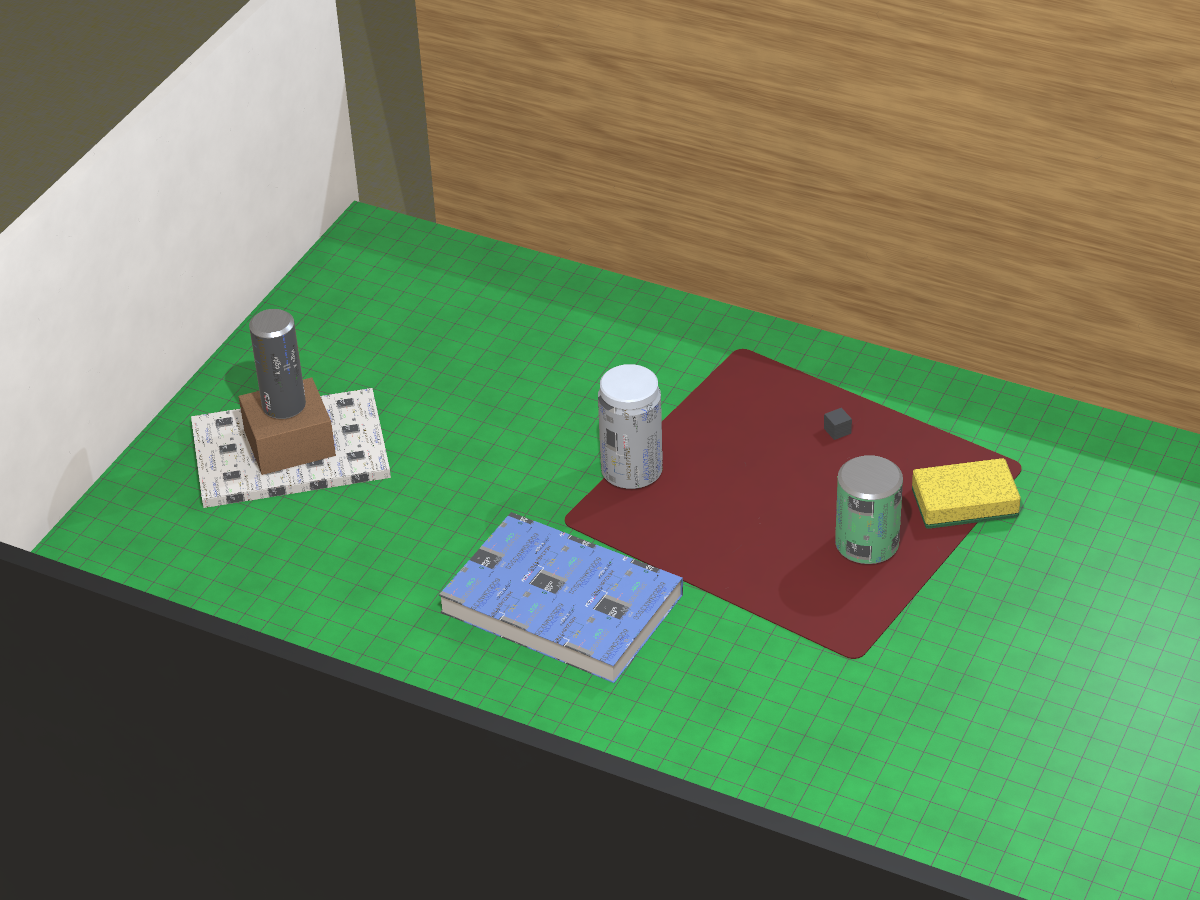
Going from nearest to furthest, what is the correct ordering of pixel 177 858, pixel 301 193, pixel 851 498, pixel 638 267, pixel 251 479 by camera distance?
1. pixel 177 858
2. pixel 851 498
3. pixel 251 479
4. pixel 301 193
5. pixel 638 267

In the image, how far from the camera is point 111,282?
3065 millimetres

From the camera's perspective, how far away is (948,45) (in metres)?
3.255

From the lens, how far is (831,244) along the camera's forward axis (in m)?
3.547

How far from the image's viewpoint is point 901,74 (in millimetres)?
3316

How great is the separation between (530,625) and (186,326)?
2.164 ft

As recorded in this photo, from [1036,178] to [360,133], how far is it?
180.7cm

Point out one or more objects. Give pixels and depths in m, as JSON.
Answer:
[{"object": "can", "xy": [868, 509], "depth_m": 2.938}, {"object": "cube", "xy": [837, 423], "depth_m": 3.149}]

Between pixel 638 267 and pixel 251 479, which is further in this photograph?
pixel 638 267

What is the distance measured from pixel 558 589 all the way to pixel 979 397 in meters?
0.624

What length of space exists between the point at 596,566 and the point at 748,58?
80.7cm

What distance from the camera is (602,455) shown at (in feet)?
10.161

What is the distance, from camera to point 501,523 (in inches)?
119.46

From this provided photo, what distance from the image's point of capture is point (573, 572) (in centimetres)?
296.9

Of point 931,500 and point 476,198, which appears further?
point 476,198

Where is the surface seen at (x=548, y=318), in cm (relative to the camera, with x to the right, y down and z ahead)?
(-6.7, -17.1, 336.1)

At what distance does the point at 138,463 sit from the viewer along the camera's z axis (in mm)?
3177

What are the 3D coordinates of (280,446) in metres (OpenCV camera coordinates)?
(-0.384, -0.004, 3.113)
